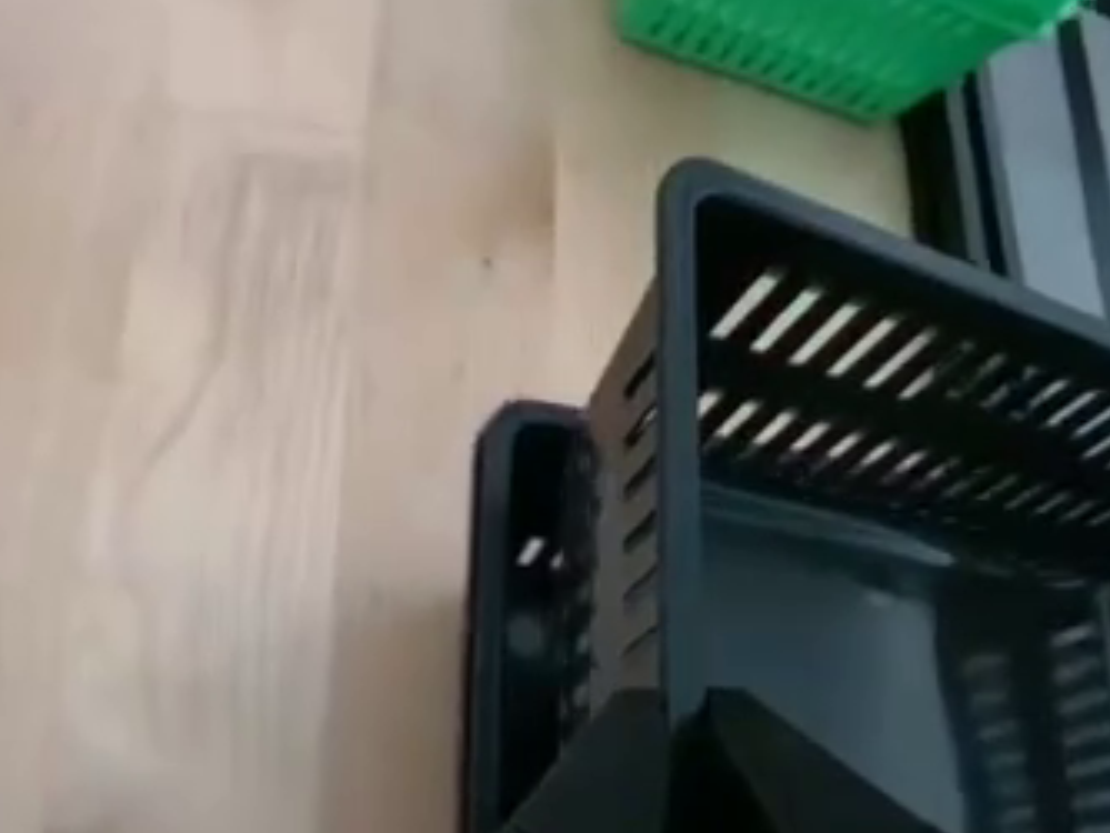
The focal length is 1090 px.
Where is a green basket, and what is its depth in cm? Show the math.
Position in the image: (841, 21)
Opposite edges: (618, 29), (1051, 29)
Size in the image = 1051 - 618 = 433 px
True size: about 10.8 cm
Depth = focal length * true size / size in the image = 1090 * 10.8 / 433 = 27.2 cm
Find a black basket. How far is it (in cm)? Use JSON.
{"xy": [1035, 554], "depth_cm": 20.8}
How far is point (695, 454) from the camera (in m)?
0.12
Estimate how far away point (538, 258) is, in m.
0.26
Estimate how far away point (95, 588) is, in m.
0.20
